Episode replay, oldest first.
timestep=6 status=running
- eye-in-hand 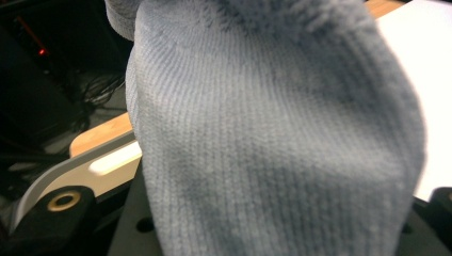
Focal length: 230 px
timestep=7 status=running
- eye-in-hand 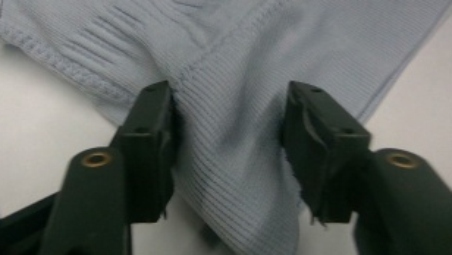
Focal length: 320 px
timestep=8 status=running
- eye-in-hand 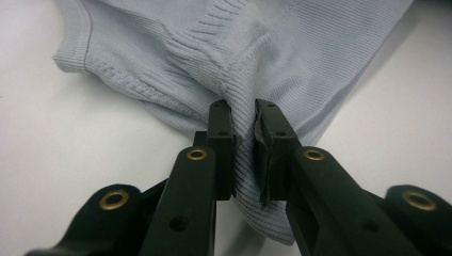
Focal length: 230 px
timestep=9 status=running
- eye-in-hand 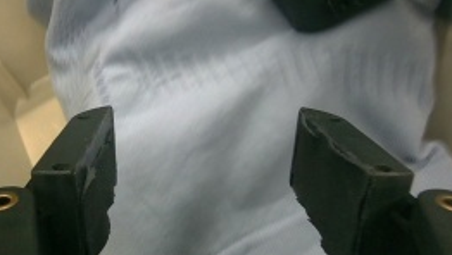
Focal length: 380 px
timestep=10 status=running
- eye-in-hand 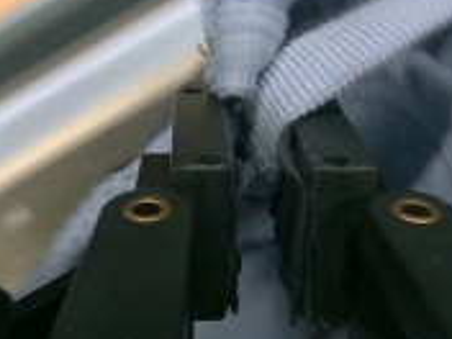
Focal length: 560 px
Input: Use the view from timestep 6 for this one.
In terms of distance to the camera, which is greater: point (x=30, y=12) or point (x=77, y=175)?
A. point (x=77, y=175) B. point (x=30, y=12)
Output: B
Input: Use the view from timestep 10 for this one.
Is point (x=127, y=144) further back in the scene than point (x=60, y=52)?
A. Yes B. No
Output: A
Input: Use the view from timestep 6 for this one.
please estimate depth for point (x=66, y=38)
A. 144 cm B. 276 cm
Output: A
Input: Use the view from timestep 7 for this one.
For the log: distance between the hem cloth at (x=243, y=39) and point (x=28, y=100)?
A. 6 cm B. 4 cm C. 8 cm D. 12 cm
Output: C
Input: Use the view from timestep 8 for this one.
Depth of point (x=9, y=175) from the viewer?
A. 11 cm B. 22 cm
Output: A
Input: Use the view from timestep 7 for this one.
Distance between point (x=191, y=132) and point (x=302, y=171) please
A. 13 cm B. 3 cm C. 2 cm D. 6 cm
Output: B
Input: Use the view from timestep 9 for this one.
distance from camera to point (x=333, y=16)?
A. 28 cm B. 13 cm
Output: B
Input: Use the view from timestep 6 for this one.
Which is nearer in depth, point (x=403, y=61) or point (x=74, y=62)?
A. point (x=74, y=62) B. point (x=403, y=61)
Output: B
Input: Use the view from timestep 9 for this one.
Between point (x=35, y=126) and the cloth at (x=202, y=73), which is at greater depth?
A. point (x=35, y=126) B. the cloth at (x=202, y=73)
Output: A
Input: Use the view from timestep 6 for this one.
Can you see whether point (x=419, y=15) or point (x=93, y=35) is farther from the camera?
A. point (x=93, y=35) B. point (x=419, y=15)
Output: A
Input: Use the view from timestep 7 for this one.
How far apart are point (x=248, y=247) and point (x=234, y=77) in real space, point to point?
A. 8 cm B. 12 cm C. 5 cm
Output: C
